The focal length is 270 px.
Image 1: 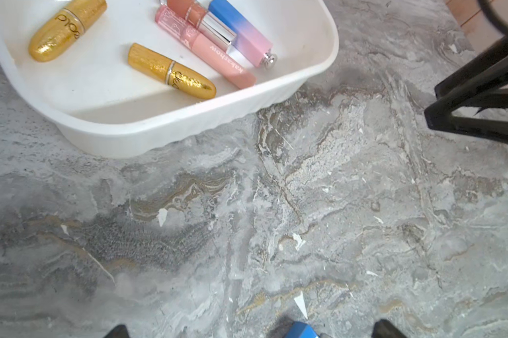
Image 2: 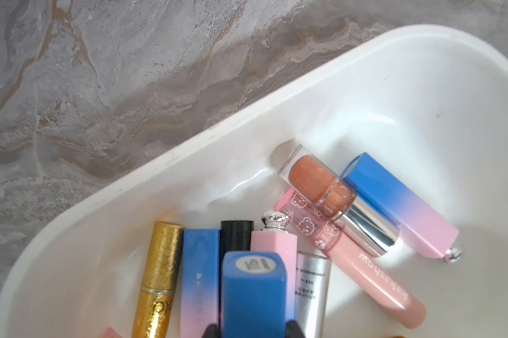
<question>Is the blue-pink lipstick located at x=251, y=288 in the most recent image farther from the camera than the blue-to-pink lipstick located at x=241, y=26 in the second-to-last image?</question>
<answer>No.</answer>
